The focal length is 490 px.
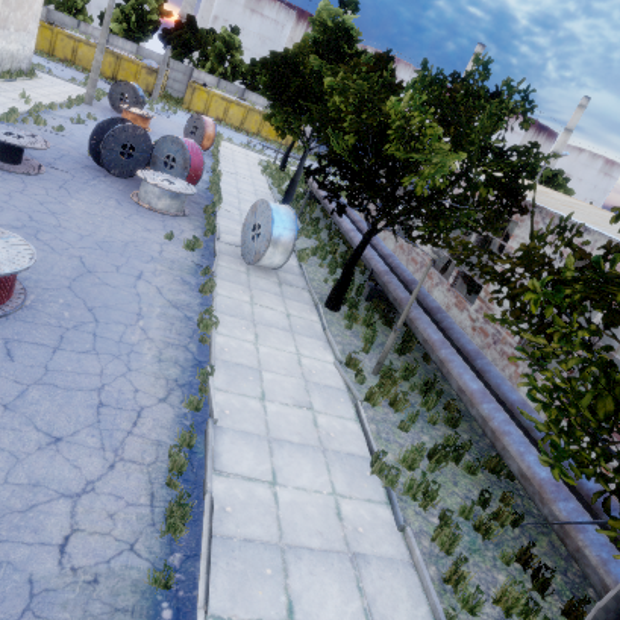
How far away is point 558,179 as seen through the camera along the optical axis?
6441 cm

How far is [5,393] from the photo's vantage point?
273 inches

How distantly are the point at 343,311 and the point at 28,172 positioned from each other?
10.7 metres

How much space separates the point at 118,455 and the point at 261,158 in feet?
106

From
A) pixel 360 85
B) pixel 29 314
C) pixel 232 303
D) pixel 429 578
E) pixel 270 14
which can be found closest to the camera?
pixel 429 578

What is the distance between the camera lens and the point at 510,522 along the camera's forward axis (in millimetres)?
8833

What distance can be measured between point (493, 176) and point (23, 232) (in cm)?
1086

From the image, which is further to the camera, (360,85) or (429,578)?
(360,85)

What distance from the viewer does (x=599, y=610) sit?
5.44m

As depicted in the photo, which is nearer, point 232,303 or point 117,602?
point 117,602

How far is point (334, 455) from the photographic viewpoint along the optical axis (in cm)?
863

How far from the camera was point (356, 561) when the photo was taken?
678cm

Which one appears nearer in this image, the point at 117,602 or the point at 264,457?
the point at 117,602

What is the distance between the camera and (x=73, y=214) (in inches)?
523

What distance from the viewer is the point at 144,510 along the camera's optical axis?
624 cm

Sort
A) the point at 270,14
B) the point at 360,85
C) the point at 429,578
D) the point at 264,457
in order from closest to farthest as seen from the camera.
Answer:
the point at 429,578, the point at 264,457, the point at 360,85, the point at 270,14

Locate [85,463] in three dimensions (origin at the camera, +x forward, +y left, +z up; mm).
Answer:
(6484, 2923, -1957)

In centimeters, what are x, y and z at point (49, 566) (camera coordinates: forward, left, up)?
(524, 270, -261)

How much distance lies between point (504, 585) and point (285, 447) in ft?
12.4

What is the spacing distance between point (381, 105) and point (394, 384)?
6.42m

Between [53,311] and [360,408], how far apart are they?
6.18 m

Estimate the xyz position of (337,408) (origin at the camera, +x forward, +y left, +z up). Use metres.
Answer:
(9.95, -0.54, -1.93)

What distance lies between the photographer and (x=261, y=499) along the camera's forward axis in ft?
23.4
